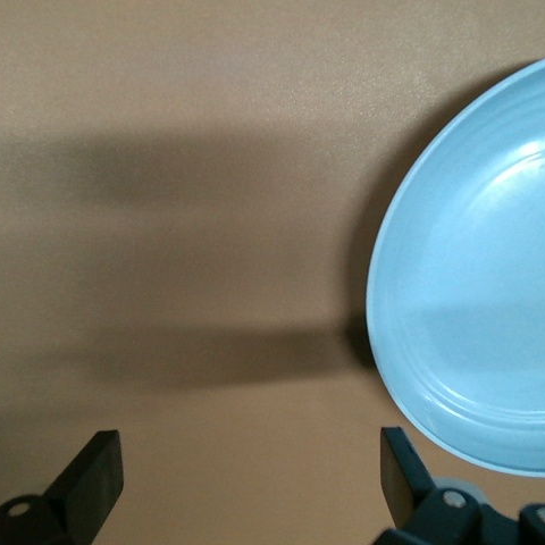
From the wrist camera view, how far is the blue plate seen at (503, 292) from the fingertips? 13.7 cm from the fingertips.
